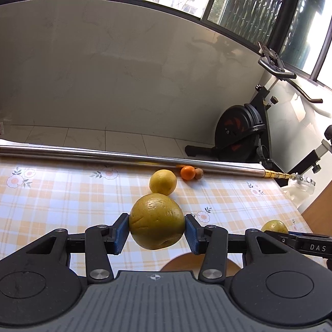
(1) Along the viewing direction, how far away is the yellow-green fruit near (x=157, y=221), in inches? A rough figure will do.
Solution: 5
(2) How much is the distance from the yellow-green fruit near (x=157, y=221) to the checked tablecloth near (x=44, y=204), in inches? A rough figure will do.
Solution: 11
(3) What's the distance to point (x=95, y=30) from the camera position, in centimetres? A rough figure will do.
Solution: 94
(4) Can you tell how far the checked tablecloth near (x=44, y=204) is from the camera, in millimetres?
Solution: 294
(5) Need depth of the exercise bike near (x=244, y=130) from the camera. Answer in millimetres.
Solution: 1267
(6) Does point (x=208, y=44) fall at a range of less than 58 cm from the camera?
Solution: no
